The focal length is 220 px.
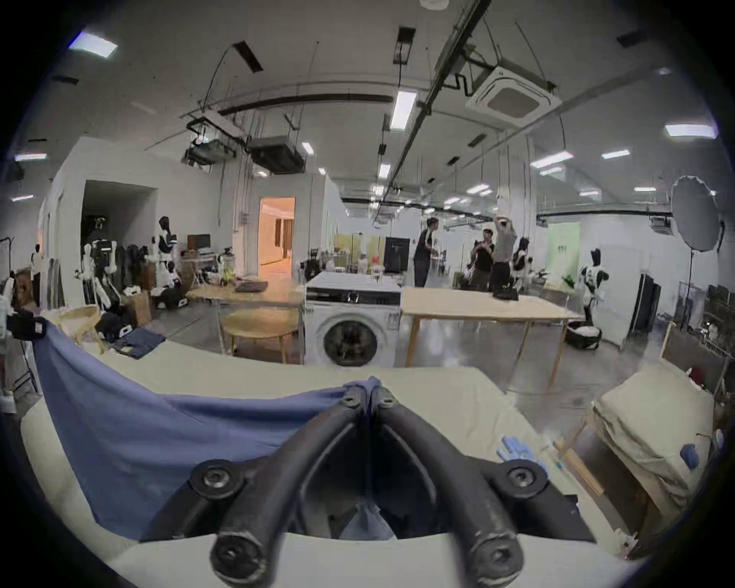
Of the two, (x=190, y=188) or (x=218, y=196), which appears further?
(x=218, y=196)

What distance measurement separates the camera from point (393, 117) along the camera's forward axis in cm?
293.7

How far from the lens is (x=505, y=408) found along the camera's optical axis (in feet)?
2.141

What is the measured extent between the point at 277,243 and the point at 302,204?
163.1 cm

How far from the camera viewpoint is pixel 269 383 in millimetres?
756

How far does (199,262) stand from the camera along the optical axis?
142.31 inches

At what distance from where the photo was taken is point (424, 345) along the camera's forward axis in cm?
256.3

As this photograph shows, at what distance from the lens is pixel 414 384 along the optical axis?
83.3 cm

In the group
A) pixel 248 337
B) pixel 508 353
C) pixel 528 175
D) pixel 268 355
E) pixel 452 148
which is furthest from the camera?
pixel 452 148

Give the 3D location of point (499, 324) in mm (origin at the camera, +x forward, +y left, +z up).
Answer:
(3335, -2308, -530)

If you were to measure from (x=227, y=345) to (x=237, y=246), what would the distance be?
4.694 metres

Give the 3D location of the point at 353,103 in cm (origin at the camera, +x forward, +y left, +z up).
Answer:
(440.2, 37.0, 518.8)

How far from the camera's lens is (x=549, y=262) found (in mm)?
3625

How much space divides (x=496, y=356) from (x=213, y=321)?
368.7 centimetres

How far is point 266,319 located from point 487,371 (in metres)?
2.183

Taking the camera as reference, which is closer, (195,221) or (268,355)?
(268,355)

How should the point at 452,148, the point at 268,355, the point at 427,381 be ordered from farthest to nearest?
the point at 452,148 > the point at 268,355 > the point at 427,381

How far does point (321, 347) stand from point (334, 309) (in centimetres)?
28.3

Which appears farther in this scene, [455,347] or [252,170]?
[252,170]

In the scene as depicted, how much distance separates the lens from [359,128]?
18.874ft

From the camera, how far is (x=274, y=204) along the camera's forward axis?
5923mm

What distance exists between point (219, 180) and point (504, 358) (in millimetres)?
7401

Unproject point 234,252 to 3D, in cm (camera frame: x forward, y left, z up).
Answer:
(528.1, 369.7, 117.0)
